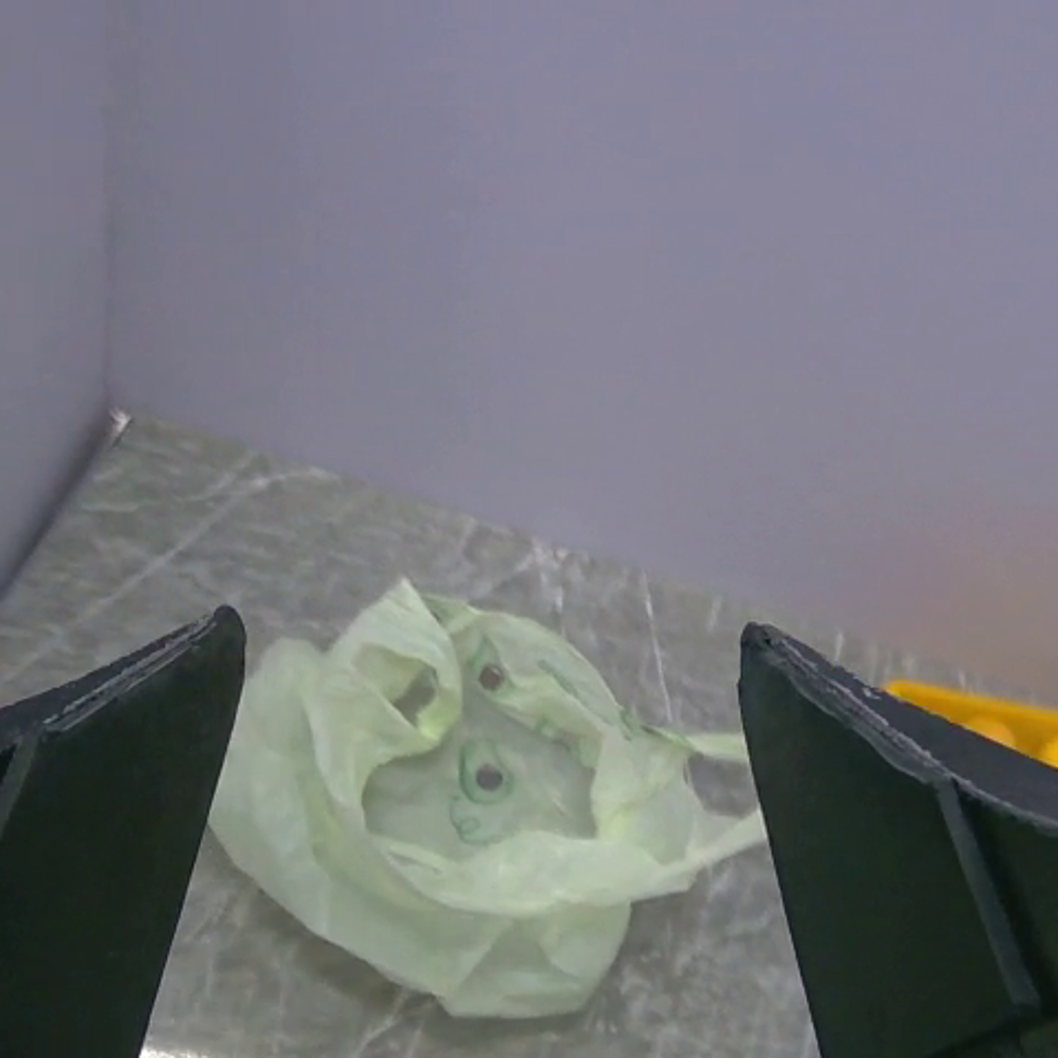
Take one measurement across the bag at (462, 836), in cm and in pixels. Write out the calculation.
Actual size: about 26.9 cm
Endpoints: (387, 975), (568, 645)
Size in the image = sqrt((568 - 387)^2 + (975 - 645)^2) = 376 px
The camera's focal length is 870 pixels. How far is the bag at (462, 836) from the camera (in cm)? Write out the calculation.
Depth = focal length * actual size / size in the image = 870 * 26.9 / 376 = 62.2 cm
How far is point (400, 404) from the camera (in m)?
0.803
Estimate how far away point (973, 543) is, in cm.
85.3
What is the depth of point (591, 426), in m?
0.797
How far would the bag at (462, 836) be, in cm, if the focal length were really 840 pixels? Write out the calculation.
Depth = focal length * actual size / size in the image = 840 * 26.9 / 376 = 60.1 cm
